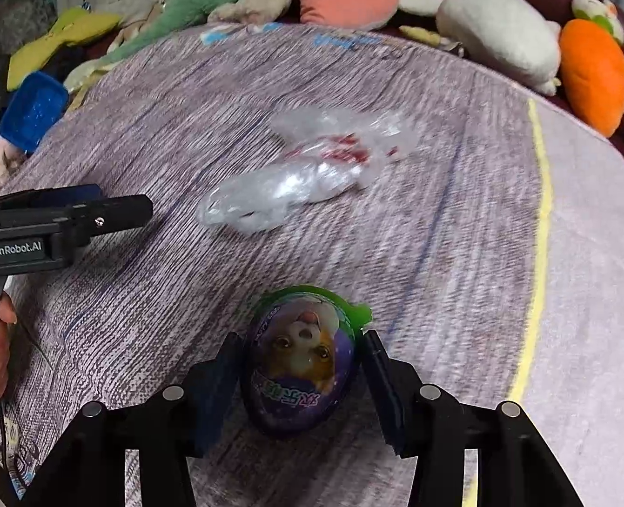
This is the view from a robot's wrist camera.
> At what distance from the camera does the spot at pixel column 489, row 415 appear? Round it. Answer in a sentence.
The spot at pixel column 489, row 415 is at a depth of 0.06 metres.
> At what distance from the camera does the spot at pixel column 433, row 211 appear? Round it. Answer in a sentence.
The spot at pixel column 433, row 211 is at a depth of 0.17 metres.
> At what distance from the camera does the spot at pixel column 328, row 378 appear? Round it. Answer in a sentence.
The spot at pixel column 328, row 378 is at a depth of 0.10 metres.
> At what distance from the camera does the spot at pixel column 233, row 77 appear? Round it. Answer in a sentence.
The spot at pixel column 233, row 77 is at a depth of 0.28 metres.
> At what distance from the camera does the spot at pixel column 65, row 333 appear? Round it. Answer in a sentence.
The spot at pixel column 65, row 333 is at a depth of 0.13 metres.
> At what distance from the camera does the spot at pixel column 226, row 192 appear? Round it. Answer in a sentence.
The spot at pixel column 226, row 192 is at a depth of 0.13 metres.
